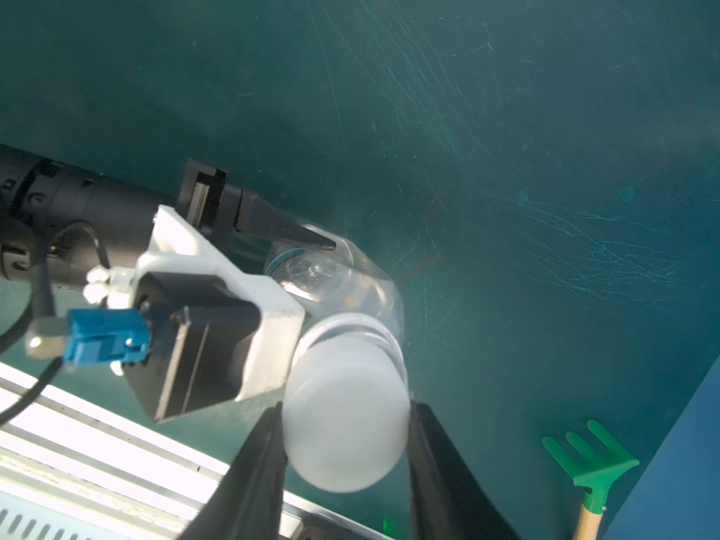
Of the white cap at (x=348, y=438) and the spot at pixel (x=374, y=143), which lies nearer to the camera?

white cap at (x=348, y=438)

Of the spot at pixel (x=2, y=511) and the spot at pixel (x=380, y=366), which lies nearer to the camera?

spot at pixel (x=380, y=366)

Of the spot at pixel (x=389, y=204) and the spot at pixel (x=318, y=383), which lies nearer to the camera?

spot at pixel (x=318, y=383)

Of the spot at pixel (x=285, y=404) and the spot at pixel (x=520, y=459), which lies nearer to the camera?

spot at pixel (x=285, y=404)

Distance between the spot at pixel (x=2, y=511) and the white cap at (x=348, y=438) please
[inches] Leave out the unit.

13.3

